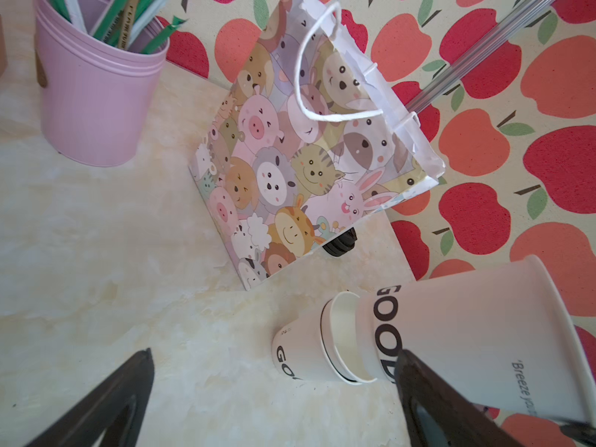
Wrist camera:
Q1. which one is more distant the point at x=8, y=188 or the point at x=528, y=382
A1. point at x=8, y=188

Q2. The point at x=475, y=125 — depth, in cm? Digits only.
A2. 74.2

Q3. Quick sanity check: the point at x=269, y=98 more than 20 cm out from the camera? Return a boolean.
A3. true

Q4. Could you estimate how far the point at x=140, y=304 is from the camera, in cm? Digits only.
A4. 26.5

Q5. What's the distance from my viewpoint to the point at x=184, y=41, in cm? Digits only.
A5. 48.9

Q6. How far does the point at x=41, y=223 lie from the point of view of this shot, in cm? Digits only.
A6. 23.4

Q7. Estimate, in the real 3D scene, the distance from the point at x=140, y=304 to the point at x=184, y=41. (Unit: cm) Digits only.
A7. 49.6

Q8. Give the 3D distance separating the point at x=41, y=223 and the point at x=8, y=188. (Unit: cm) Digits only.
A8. 4.6

